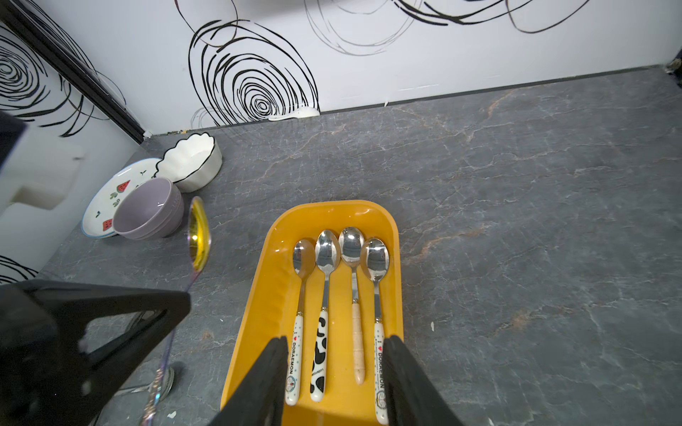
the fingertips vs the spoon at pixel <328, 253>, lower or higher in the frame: lower
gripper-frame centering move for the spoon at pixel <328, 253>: 1 cm left and 10 cm down
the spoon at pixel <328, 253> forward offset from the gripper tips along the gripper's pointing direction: 20 cm
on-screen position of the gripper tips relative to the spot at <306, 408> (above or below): above
